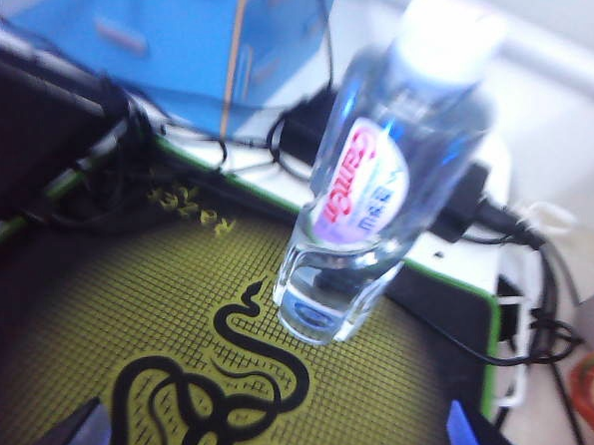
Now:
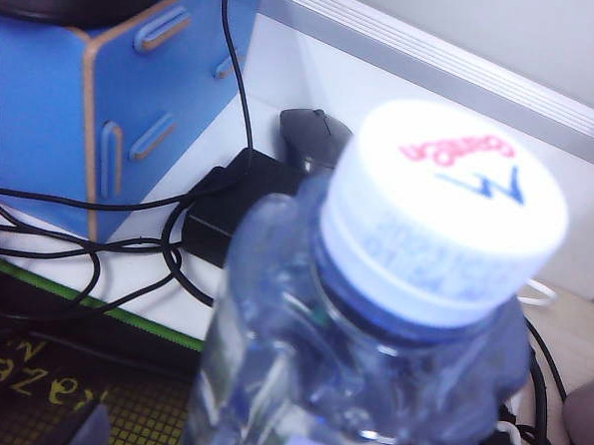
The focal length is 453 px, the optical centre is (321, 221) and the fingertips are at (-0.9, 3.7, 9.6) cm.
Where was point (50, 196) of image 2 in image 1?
[200, 95]
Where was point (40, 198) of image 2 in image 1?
[193, 98]
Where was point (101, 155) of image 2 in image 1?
[238, 68]
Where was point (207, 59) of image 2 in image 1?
[302, 15]
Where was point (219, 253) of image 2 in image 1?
[307, 152]
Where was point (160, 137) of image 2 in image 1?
[269, 67]
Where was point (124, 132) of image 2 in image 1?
[253, 53]
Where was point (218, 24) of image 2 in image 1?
out of view
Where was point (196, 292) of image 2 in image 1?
[292, 173]
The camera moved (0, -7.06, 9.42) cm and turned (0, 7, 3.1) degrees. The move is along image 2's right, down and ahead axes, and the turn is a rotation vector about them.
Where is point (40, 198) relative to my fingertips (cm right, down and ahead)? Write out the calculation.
In image 1: (193, 98)
Lens distortion: small
With the camera's turn undone = (193, 98) rotated by (0, -7, -3.1) degrees = (124, 101)
Disparity in y = 101 - 198 = -97 px
Pixels from centre = 101 - 221 = -120 px
Depth = (focal length * move down - pixels from centre * move ahead) / disparity = (453 * (-7.06) - (-120) * 9.42) / (-97) = (-3198.18 - (-1130.4)) / (-97) = -2067.78 / (-97) = 21.3 cm
Right of the camera = (x - centre x) * depth / focal length = (40 - 321) * 21.3 / 453 = -13.2 cm
Down from the camera = (y - centre y) * depth / focal length = (198 - 221) * 21.3 / 453 = -1.1 cm
Offset = (right, down, depth) - fingertips = (-13.2, -1.1, 21.3) - (-0.9, 3.7, 9.6) = (-12.3, -4.8, 11.7) cm
Would the fingertips close on that exact spot? no
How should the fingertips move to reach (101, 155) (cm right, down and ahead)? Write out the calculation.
In image 1: (238, 68)
Lens distortion: small
With the camera's turn undone = (238, 68) rotated by (0, -7, -3.1) degrees = (171, 70)
Disparity in y = 70 - 155 = -85 px
Pixels from centre = 70 - 221 = -151 px
Depth = (focal length * move down - pixels from centre * move ahead) / disparity = (453 * (-7.06) - (-151) * 9.42) / (-85) = (-3198.18 - (-1422.42)) / (-85) = -1775.76 / (-85) = 20.9 cm
Right of the camera = (x - centre x) * depth / focal length = (101 - 321) * 20.9 / 453 = -10.2 cm
Down from the camera = (y - centre y) * depth / focal length = (155 - 221) * 20.9 / 453 = -3.0 cm
Offset = (right, down, depth) - fingertips = (-10.2, -3.0, 20.9) - (-0.9, 3.7, 9.6) = (-9.3, -6.7, 11.3) cm
Would the fingertips close on that exact spot? no
